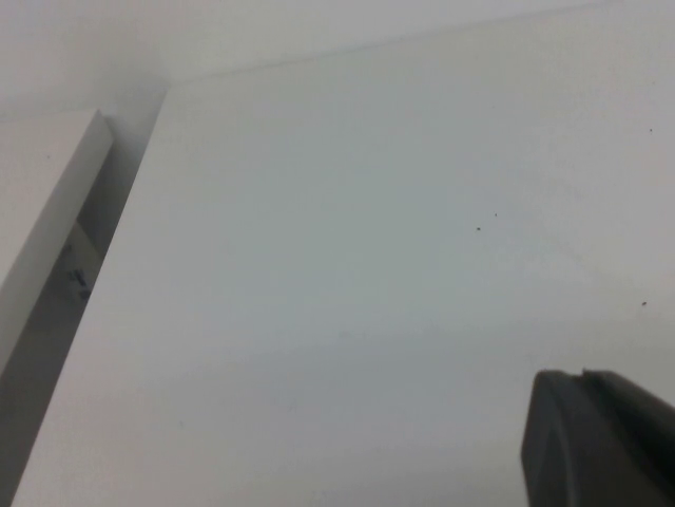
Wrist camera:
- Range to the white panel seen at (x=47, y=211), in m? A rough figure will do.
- About 0.43 meters.
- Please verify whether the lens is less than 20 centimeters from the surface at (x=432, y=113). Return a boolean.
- False
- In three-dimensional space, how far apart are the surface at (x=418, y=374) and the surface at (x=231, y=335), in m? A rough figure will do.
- My estimate is 0.09 meters.
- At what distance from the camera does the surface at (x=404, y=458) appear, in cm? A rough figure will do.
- The camera is 24 centimeters from the surface at (x=404, y=458).
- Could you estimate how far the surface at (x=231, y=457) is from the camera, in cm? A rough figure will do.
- The depth is 26 centimeters.
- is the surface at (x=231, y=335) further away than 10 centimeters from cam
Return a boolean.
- True
